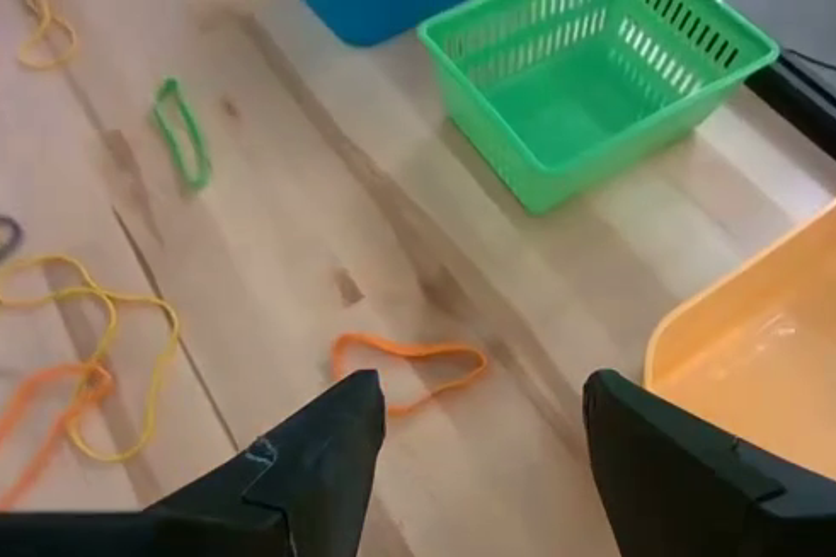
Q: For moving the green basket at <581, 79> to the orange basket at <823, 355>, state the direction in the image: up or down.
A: down
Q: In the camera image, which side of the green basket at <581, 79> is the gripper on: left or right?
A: left
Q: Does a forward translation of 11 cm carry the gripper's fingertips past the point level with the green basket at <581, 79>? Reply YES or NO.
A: NO
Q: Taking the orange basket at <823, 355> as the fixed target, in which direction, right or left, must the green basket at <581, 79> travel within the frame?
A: right
